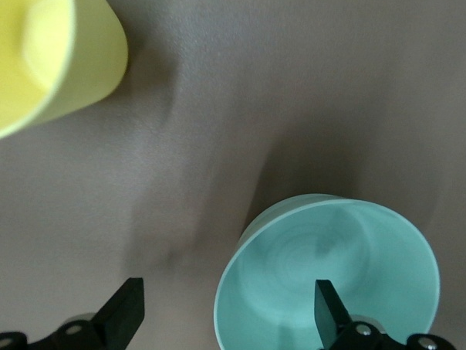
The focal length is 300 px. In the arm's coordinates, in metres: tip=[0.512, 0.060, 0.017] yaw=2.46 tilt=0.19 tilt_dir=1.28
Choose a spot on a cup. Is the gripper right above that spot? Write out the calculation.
Cup: at (54, 49)
Going straight down, the gripper lands at: (230, 281)
Error right in the image ≈ -0.082 m
Error up in the image ≈ 0.124 m
Image right, in the arm's axes = (cos(yaw), sin(yaw)) = (cos(2.46), sin(2.46)) = (-0.777, 0.630)
Image up, in the arm's axes = (-sin(yaw), cos(yaw)) = (-0.630, -0.777)
Move = error right × image right + error up × image up = -0.082 × (-0.777, 0.630) + 0.124 × (-0.630, -0.777) = (-0.014, -0.148) m
New position = tip + move = (0.512, 0.060) + (-0.014, -0.148) = (0.498, -0.088) m
Length of the move = √((-0.014)² + (-0.148)²) = 0.149 m
Lined up (within 0.02 m)? 0.149 ≥ 0.02, so no
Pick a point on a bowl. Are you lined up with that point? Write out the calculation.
Bowl: at (331, 269)
Going straight down, the gripper lands at: (230, 281)
Error right in the image ≈ 0.068 m
Error up in the image ≈ -0.012 m (measured parallel to the ground, though from here the point appears above the landing spot)
Image right, in the arm's axes = (cos(yaw), sin(yaw)) = (cos(2.46), sin(2.46)) = (-0.777, 0.630)
Image up, in the arm's axes = (-sin(yaw), cos(yaw)) = (-0.630, -0.777)
Move = error right × image right + error up × image up = 0.068 × (-0.777, 0.630) + (-0.012) × (-0.630, -0.777) = (-0.045, 0.052) m
New position = tip + move = (0.512, 0.060) + (-0.045, 0.052) = (0.467, 0.112) m
Length of the move = √((-0.045)² + 0.052²) = 0.069 m
Lined up (within 0.02 m)? 0.069 ≥ 0.02, so no
